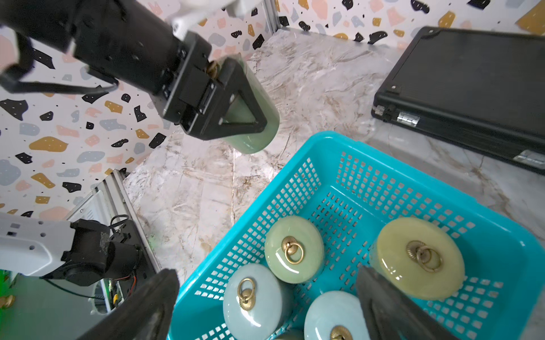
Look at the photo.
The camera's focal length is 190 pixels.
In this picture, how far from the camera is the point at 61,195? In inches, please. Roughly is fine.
22 in

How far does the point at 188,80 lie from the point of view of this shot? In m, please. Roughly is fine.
0.15 m

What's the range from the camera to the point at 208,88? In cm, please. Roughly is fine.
16 cm

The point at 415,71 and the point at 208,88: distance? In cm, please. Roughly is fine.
40 cm

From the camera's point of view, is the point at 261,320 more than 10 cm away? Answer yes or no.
yes

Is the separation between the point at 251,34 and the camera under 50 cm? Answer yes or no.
no

